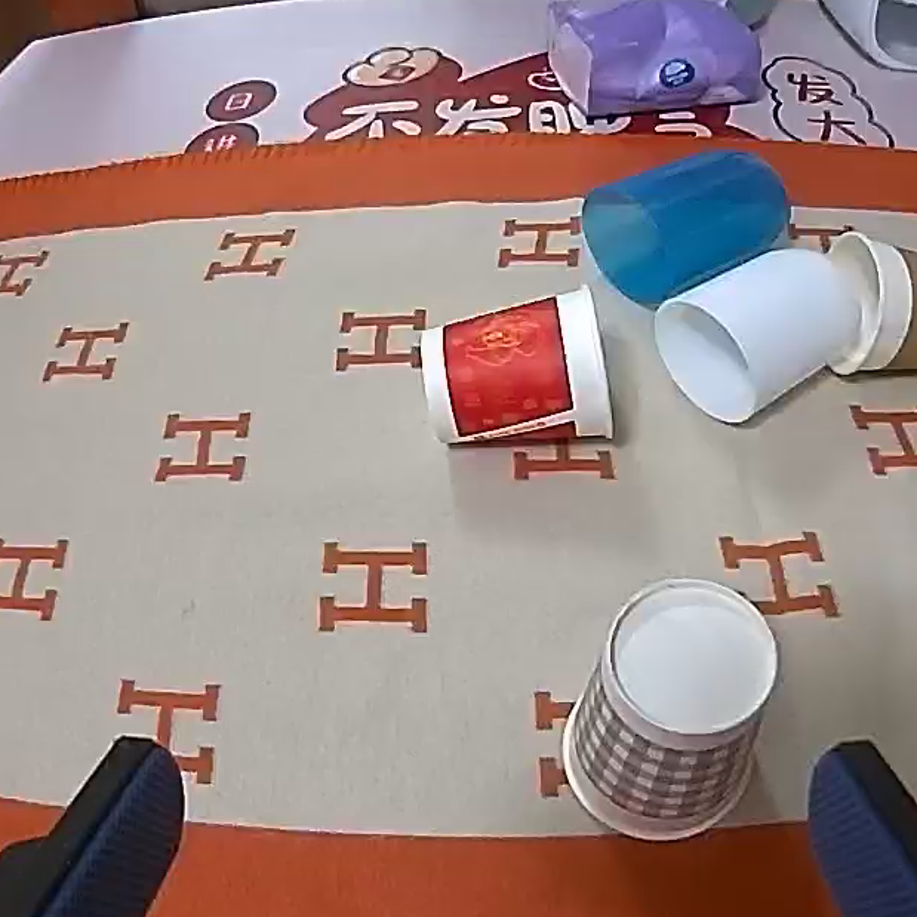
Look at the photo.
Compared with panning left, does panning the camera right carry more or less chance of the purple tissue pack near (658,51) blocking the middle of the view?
More

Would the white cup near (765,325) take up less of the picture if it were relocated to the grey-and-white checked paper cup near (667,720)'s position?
No

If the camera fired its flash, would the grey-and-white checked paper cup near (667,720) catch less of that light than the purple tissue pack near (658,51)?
No

